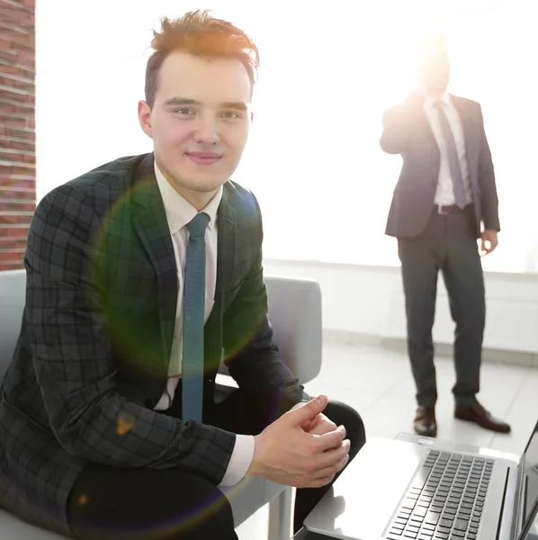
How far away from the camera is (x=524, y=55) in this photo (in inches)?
159

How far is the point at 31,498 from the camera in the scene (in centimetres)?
98

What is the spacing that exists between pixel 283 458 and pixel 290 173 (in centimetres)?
424

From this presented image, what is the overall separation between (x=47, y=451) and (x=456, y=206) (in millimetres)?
2222

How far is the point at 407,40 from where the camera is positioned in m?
4.43

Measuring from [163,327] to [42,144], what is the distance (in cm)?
595

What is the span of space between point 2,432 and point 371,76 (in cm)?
419

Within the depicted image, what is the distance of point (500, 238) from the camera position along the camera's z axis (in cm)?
423

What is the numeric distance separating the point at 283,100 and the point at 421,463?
4286mm

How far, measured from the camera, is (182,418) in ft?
3.91

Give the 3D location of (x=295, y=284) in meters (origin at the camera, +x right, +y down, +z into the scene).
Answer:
(0.07, 0.04, 1.51)

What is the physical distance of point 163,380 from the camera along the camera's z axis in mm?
1152

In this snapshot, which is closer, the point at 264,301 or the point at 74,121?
the point at 264,301

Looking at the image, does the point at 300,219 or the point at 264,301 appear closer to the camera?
the point at 264,301

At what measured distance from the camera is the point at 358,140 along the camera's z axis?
470cm

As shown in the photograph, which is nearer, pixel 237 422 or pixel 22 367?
pixel 22 367

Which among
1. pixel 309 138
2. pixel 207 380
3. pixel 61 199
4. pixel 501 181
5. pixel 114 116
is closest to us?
pixel 61 199

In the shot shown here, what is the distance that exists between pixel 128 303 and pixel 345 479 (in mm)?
508

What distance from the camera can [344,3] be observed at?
4.27 metres

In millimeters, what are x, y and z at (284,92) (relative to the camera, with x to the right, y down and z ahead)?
(135, -1522, 4973)

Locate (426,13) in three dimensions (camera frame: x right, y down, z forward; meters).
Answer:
(1.16, -1.89, 4.28)

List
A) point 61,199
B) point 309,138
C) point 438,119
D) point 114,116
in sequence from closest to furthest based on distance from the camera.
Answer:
point 61,199 → point 438,119 → point 309,138 → point 114,116

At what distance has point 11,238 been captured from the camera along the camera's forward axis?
257 centimetres
